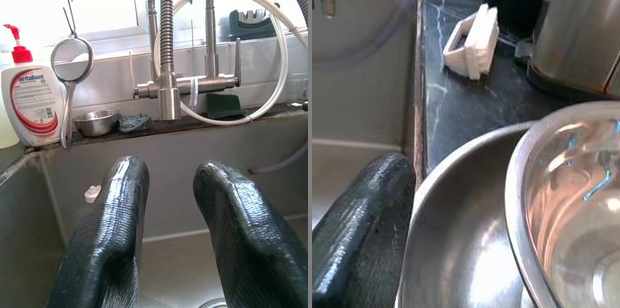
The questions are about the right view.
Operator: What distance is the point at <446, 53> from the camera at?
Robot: around 26.8 centimetres
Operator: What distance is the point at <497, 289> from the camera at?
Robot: around 13.6 centimetres
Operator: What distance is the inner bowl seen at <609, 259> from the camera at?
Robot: around 15.7 centimetres
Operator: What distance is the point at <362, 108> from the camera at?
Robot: around 48.9 centimetres
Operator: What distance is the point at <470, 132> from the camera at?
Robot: around 22.2 centimetres
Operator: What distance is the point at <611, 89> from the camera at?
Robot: around 26.9 centimetres
